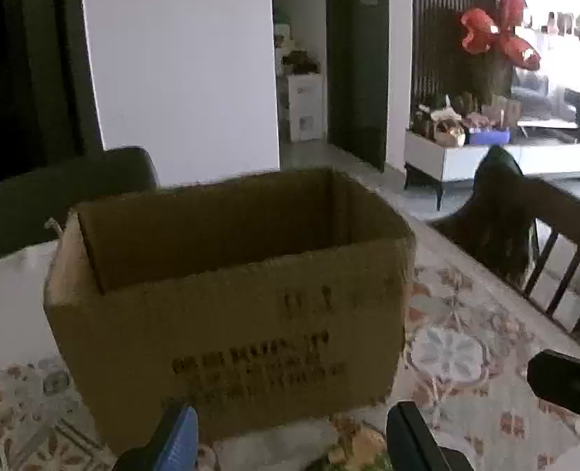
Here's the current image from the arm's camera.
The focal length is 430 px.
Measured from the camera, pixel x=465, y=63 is 2.424 meters away.
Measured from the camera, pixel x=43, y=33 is 1.170 meters away.
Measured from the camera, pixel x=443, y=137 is 2.198 meters away.
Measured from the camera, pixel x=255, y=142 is 1.482 meters away.
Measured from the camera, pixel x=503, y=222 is 0.673 meters away.
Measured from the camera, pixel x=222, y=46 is 1.291 meters away.
